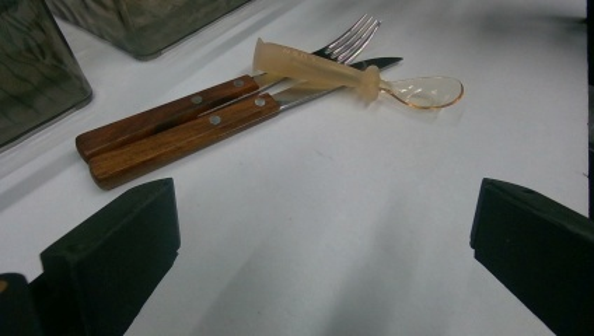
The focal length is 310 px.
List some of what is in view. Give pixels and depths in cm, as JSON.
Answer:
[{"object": "wooden-handled knife", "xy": [174, 137], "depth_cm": 14.9}, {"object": "pale handle", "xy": [336, 69], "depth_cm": 18.5}, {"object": "wooden-handled fork", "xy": [168, 116], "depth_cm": 15.8}]

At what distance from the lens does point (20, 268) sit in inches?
4.58

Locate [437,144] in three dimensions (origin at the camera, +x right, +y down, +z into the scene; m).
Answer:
(0.082, -0.014, 0.176)

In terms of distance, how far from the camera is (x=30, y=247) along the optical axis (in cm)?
12.2

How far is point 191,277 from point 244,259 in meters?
0.022

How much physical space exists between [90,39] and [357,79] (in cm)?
18.4

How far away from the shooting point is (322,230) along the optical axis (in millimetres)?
137

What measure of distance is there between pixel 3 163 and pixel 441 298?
0.208 m

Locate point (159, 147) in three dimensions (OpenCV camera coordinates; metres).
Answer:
(-0.066, -0.010, 0.144)

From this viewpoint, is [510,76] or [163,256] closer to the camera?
[163,256]

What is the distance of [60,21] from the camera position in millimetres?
218

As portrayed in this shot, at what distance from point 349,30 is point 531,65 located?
0.146 metres

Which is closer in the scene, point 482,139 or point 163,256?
point 163,256

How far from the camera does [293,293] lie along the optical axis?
120 mm

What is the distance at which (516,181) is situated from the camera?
16.4 cm

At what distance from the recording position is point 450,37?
25.4 cm

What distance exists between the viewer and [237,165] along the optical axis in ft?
0.507

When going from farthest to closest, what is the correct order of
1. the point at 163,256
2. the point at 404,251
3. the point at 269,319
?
the point at 404,251, the point at 269,319, the point at 163,256
